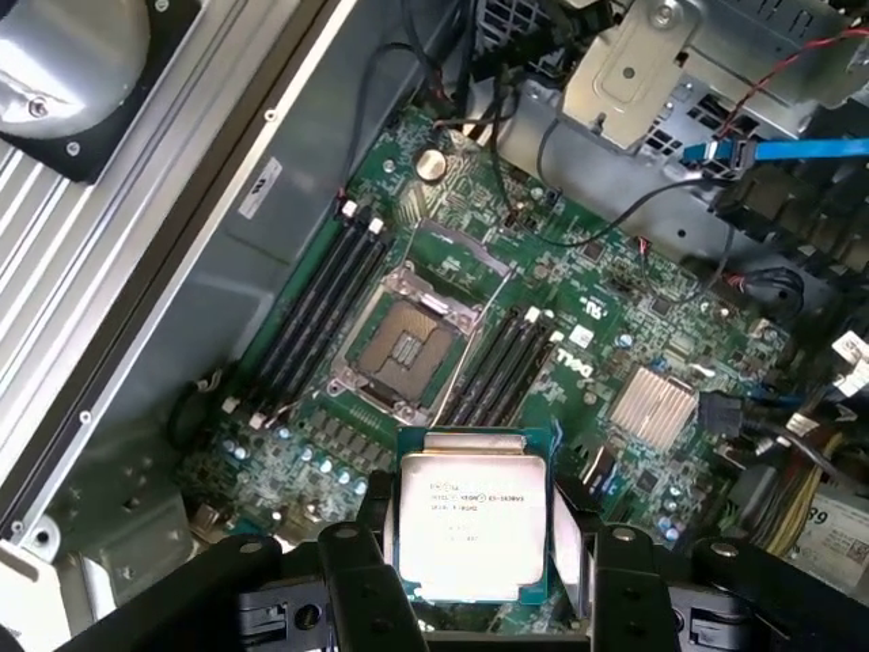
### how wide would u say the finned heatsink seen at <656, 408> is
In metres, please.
About 0.047 metres.

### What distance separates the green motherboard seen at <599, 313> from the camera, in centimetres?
About 36.0 centimetres.

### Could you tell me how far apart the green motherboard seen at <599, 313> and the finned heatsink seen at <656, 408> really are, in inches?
About 2.8 inches.

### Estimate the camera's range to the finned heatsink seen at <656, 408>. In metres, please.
About 0.348 metres.

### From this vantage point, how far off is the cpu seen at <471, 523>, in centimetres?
About 13.9 centimetres.

